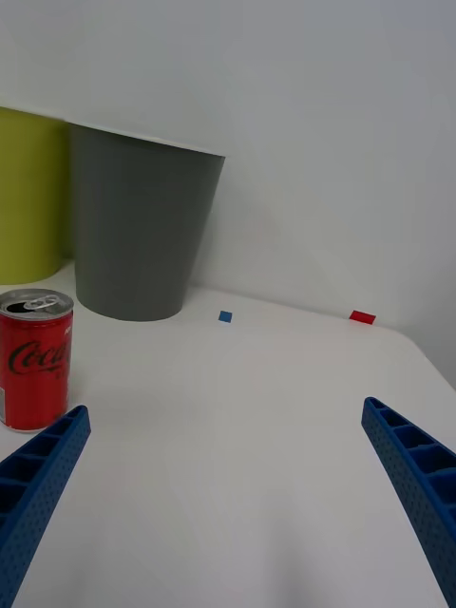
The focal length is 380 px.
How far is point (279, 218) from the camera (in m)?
0.63
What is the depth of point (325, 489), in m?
0.30
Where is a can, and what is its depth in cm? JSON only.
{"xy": [36, 360], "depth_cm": 26.3}
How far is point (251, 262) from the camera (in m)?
0.66
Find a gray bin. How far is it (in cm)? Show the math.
Position in the image: (142, 229)
Edges: (110, 317), (148, 140)
Size in pixels = sqrt((148 - 110)^2 + (317 - 140)^2) = 181 px
True size: about 22.7 cm
Depth = focal length * true size / size in pixels = 380 * 22.7 / 181 = 47.7 cm
